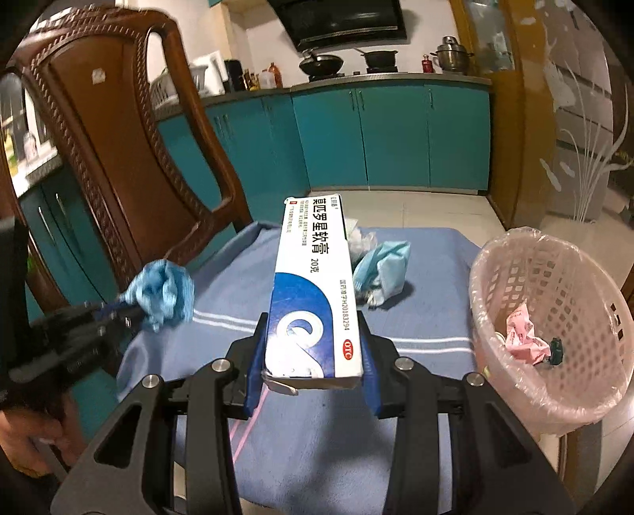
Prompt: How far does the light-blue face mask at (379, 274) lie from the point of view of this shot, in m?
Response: Around 0.267 metres.

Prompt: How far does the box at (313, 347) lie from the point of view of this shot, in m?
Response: Around 0.093 metres.

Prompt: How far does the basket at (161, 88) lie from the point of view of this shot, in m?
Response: Around 0.640 metres.

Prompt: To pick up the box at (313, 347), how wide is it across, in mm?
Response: Looks like 38 millimetres.

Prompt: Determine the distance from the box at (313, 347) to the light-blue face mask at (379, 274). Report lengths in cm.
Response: I'd say 19.0 centimetres.

